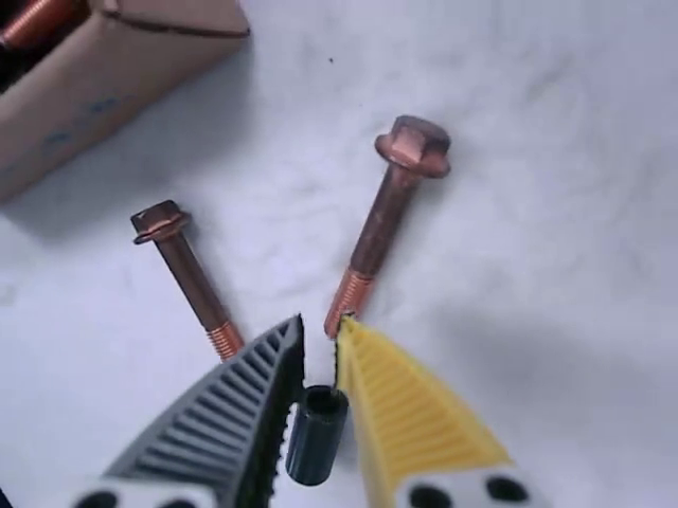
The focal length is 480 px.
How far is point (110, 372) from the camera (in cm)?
22.0
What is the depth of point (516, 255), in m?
0.132
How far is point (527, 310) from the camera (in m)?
0.137
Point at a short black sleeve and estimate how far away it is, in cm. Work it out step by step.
Location: (316, 435)
Endpoints: (304, 485), (328, 386)
Span in pixels = √((328 - 304)² + (485 - 386)²) = 102 px
Real span ≈ 3.8 cm
Distance = focal length · real span / span in pixels = 480 · 3.8 / 102 = 17.9 cm
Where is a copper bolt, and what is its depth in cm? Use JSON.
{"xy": [388, 229], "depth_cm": 13.6}
